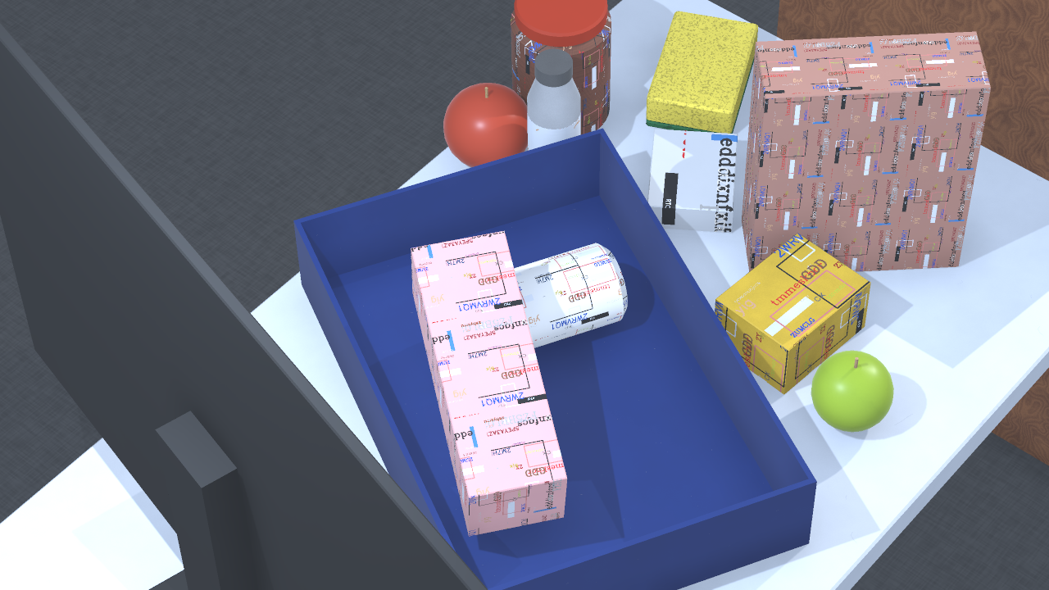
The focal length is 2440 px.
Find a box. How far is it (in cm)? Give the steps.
Pixel: (793, 311)
Opposite edges: (741, 354), (845, 266)
Apparent span = sqrt((845 - 741)^2 + (354 - 266)^2) = 136 px
Physical span: about 10.6 cm
Depth = focal length * physical span / apparent span = 2440 * 10.6 / 136 = 190.2 cm
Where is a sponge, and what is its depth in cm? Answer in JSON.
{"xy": [701, 74], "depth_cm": 204.2}
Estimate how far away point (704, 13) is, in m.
2.140
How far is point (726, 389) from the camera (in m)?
1.828
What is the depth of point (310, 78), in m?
3.020
